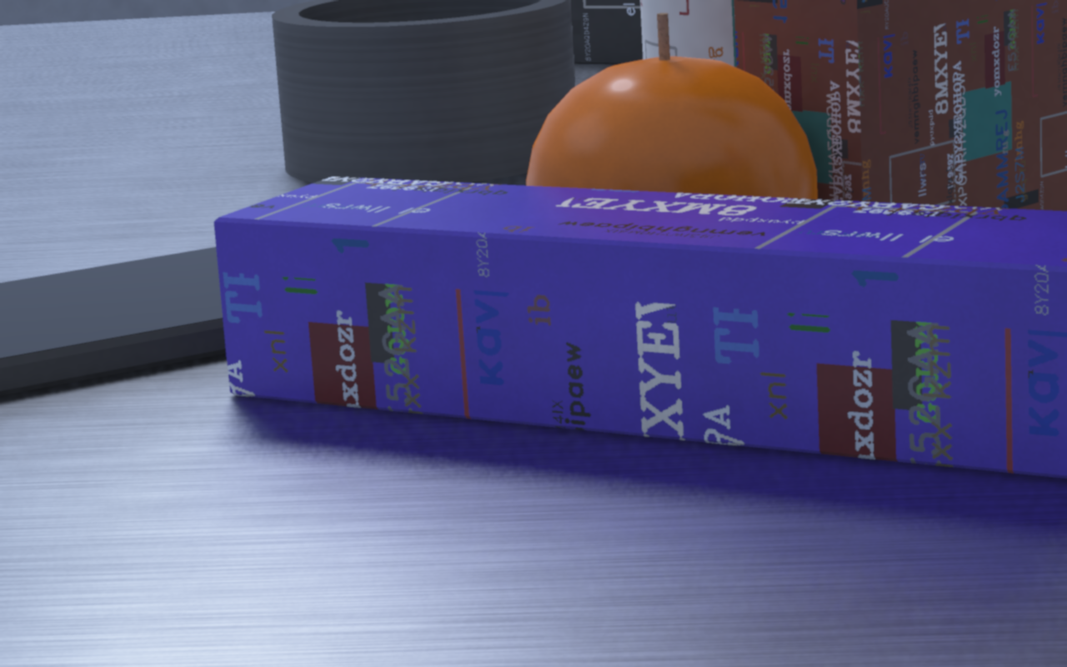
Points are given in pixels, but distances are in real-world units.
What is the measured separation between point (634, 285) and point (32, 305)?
6.92 inches

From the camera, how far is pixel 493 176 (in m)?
0.740

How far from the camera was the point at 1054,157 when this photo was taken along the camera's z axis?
60.2cm

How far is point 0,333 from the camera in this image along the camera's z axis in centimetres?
55.8

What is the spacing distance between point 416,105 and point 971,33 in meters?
0.207

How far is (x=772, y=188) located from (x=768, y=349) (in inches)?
3.03

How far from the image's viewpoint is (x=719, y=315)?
0.465m

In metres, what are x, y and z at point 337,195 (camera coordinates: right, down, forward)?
(-0.042, -0.030, 0.531)

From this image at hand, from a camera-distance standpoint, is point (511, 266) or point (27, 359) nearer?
point (511, 266)

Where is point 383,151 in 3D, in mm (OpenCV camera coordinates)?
(-44, -54, 735)

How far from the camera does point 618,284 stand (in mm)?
474

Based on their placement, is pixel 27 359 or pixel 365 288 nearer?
pixel 365 288

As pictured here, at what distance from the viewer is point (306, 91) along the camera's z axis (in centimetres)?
74.5

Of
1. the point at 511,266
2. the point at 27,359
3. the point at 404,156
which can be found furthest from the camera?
the point at 404,156

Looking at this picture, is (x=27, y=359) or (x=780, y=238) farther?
(x=27, y=359)

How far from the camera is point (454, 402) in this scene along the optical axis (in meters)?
0.499

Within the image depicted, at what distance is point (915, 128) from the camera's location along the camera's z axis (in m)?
0.566

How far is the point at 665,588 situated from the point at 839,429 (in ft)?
0.238

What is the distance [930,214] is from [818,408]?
0.047 meters

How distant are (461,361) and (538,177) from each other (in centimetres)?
6.4

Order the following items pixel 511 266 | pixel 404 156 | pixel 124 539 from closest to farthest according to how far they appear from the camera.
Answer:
pixel 124 539 < pixel 511 266 < pixel 404 156

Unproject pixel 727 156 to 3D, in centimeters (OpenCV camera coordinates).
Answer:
(4.1, -3.7, 52.5)

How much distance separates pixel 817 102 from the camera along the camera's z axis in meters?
0.561
